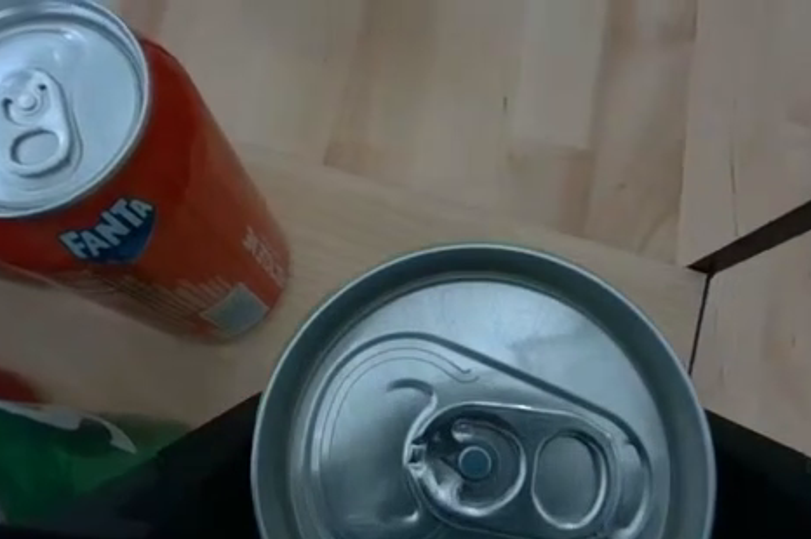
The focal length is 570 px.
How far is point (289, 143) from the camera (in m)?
0.303
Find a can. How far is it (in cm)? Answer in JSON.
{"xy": [60, 138], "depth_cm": 13.5}
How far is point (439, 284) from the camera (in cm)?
8.5
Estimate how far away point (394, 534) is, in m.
0.076
